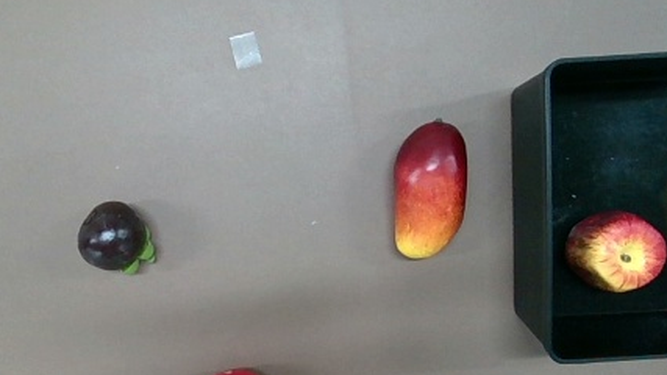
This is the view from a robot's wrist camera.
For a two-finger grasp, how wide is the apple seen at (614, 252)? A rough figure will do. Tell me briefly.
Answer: roughly 3 inches
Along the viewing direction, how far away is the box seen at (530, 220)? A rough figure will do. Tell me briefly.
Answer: Close to 20 inches.
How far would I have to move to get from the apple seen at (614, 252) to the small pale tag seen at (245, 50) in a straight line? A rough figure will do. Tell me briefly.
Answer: Looks like 14 inches.
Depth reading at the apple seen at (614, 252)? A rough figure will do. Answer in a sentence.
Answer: I'd say 20 inches.
